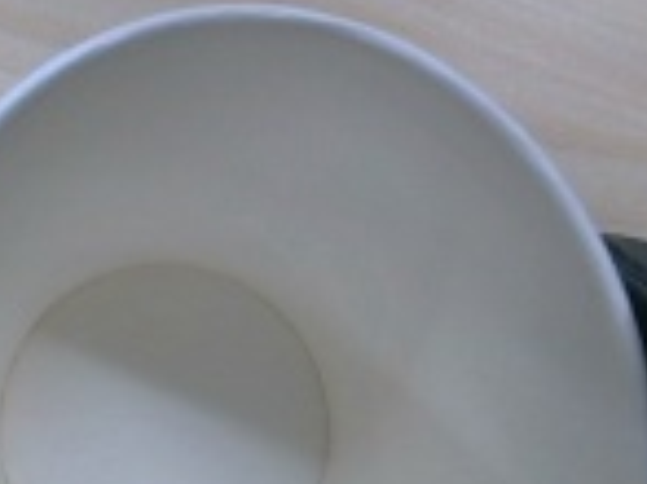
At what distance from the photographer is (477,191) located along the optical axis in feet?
0.310

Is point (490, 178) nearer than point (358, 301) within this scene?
Yes

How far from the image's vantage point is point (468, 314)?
4.04 inches

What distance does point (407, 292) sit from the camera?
11.2 centimetres

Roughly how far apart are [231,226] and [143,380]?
32 millimetres

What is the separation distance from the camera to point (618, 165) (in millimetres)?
195

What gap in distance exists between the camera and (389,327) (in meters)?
0.120

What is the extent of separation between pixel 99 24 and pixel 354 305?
0.290 ft

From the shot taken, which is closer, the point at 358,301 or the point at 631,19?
the point at 358,301

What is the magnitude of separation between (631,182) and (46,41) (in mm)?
115

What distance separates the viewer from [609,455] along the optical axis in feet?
0.287

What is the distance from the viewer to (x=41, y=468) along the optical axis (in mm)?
138

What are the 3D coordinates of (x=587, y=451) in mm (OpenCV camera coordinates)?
(23, 19, 90)

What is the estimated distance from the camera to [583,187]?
19.2 centimetres

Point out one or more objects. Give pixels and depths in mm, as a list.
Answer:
- cup (275,433): 148 mm

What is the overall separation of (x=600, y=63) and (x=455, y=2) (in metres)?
0.031

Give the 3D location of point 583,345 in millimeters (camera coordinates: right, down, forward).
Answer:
(23, 9, 91)
